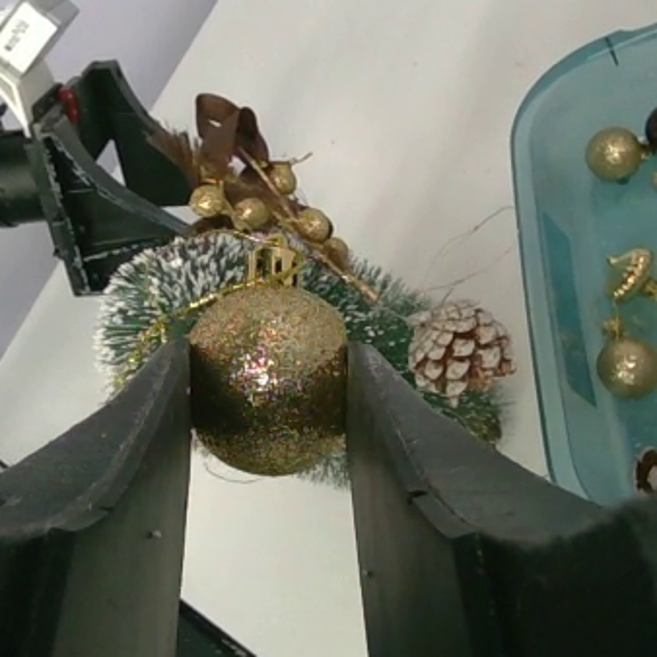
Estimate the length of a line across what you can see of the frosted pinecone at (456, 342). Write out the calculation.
Real span ≈ 3.6 cm
Endpoints: (443, 306), (472, 388)
Span in the image = √((472 - 443)² + (388 - 306)²) = 87 px
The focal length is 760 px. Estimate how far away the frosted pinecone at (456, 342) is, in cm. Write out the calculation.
Distance from the camera = focal length × real span / span in the image = 760 × 3.6 / 87 = 31.4 cm
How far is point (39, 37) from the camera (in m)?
0.40
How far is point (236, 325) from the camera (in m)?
0.14
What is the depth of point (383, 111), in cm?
72.6
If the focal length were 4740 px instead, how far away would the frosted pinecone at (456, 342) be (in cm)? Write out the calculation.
Distance from the camera = focal length × real span / span in the image = 4740 × 3.6 / 87 = 196.1 cm
